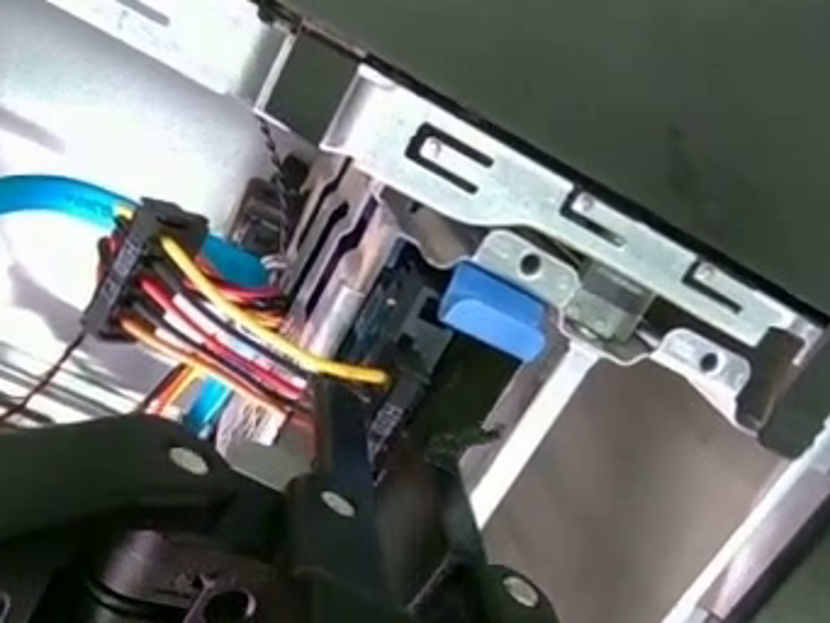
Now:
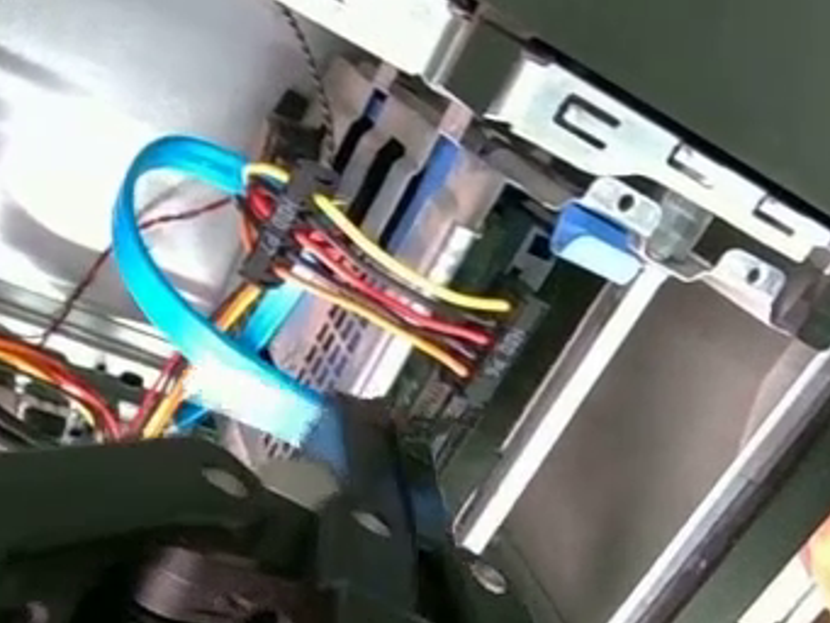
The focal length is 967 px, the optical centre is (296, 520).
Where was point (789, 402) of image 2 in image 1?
[759, 520]
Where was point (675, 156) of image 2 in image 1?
[571, 206]
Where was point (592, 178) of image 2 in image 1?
[480, 231]
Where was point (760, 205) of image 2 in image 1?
[692, 272]
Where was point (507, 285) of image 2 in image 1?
[392, 355]
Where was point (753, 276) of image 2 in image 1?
[707, 363]
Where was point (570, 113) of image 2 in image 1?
[427, 147]
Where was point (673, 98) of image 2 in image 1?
[553, 132]
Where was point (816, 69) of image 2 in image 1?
[744, 103]
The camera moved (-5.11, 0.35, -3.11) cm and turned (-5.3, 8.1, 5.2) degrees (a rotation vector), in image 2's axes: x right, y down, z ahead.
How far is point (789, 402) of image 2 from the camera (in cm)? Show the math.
In image 1: (759, 520)
Lens distortion: small
Corrected for the turn = (759, 520) rotated by (5.3, -8.1, -5.2) degrees = (597, 399)
Disparity in x = 597 − 789 = -192 px
Pixels from centre = 597 − 296 = 301 px
Depth = (focal length × move right − pixels from centre × move ahead) ÷ disparity = (967 × (-5.11) − 301 × (-3.11)) ÷ (-192) = (-4941.37 − (-936.11)) ÷ (-192) = -4005.26 ÷ (-192) = 20.9 cm
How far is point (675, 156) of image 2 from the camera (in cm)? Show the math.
In image 1: (571, 206)
Lens distortion: small
Corrected for the turn = (571, 206) rotated by (5.3, -8.1, -5.2) degrees = (402, 96)
Disparity in x = 402 − 675 = -273 px
Pixels from centre = 402 − 296 = 106 px
Depth = (focal length × move right − pixels from centre × move ahead) ÷ disparity = (967 × (-5.11) − 106 × (-3.11)) ÷ (-273) = (-4941.37 − (-329.66)) ÷ (-273) = -4611.71 ÷ (-273) = 16.9 cm
